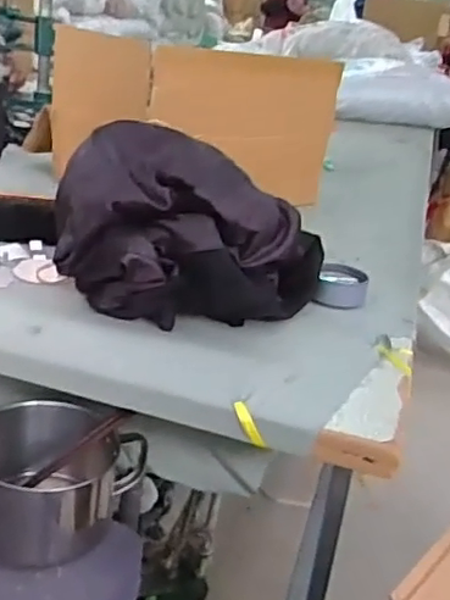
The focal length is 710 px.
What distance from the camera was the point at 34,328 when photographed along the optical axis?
0.631 metres

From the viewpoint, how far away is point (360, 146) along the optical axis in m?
1.500

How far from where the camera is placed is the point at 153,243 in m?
0.636

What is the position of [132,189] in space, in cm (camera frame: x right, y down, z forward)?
(-8.3, -9.8, 63.4)

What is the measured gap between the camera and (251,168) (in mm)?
964

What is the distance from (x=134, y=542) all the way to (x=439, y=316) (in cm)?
153.8

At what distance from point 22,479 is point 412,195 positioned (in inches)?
34.31

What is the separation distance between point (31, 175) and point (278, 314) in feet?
2.232

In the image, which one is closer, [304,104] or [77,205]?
[77,205]

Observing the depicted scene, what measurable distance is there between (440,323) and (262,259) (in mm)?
1509

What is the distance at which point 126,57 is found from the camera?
2.950ft

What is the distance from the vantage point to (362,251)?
0.979 meters

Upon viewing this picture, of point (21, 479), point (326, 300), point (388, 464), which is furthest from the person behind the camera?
point (326, 300)

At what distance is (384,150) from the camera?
1493mm

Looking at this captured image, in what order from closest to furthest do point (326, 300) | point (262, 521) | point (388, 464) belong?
point (388, 464) < point (326, 300) < point (262, 521)

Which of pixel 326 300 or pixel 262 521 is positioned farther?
pixel 262 521

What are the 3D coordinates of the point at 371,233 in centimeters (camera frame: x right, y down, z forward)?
(21.8, -9.9, 106.1)

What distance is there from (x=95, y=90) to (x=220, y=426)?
56.4cm

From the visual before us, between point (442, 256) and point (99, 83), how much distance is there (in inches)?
35.22

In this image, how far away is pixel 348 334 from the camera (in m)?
0.706

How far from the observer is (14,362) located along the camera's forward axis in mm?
617

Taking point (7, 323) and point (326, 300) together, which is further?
point (326, 300)

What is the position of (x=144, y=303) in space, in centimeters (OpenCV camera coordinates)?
(-7.3, 0.3, 64.9)
